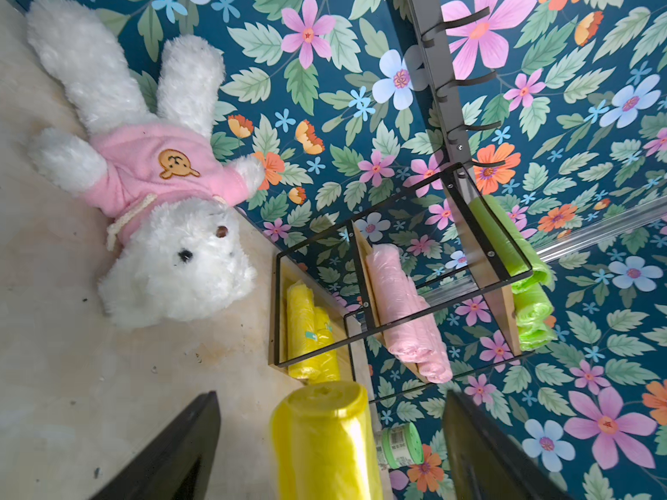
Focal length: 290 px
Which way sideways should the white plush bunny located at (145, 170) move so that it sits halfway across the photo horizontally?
Right.

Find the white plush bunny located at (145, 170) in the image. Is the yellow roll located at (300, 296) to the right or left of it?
Right.

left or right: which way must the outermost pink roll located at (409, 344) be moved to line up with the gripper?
Left.

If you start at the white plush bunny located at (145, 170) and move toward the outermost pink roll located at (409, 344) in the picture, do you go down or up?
Down.

